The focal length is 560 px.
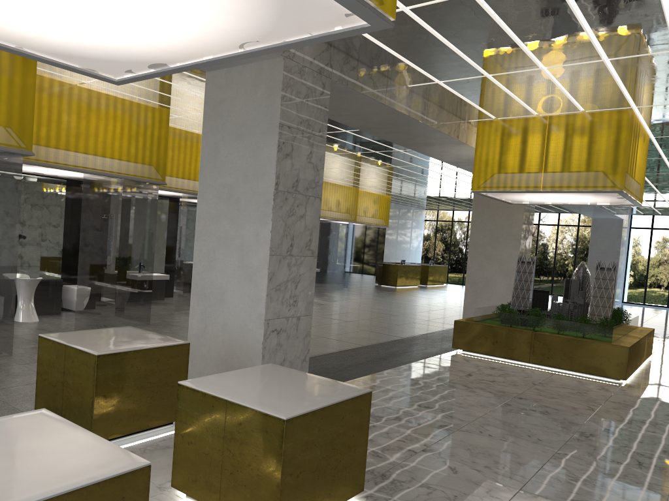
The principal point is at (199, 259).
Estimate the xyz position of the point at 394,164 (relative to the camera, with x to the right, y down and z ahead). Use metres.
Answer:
(7.79, -3.76, 22.20)

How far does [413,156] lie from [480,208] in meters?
2.88

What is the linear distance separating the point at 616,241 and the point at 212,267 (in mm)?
36252

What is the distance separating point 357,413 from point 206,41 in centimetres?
373

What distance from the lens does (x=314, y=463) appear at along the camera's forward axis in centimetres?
497

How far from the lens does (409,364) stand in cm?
1261

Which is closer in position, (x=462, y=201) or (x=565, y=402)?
(x=565, y=402)

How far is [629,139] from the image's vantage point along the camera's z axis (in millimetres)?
11861

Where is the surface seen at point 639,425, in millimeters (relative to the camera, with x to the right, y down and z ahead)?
(7176, 2725, 9101)

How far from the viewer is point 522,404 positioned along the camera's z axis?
9908 millimetres

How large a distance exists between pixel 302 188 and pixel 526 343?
8.18m

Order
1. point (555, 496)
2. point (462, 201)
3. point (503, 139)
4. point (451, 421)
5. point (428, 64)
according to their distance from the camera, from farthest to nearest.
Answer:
1. point (462, 201)
2. point (503, 139)
3. point (428, 64)
4. point (451, 421)
5. point (555, 496)

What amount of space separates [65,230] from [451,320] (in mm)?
14623

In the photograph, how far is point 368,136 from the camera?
1675 cm

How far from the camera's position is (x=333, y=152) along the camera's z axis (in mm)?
20231

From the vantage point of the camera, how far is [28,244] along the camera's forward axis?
48.9ft

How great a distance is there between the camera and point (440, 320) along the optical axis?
821 inches

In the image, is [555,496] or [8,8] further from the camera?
[555,496]

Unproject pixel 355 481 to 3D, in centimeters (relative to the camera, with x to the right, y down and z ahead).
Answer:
(156, 222, 558)

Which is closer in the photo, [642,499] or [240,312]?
[642,499]

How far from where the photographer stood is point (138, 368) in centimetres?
687

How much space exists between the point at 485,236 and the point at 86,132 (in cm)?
1404

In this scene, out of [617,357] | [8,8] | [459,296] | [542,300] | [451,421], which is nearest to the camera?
[8,8]
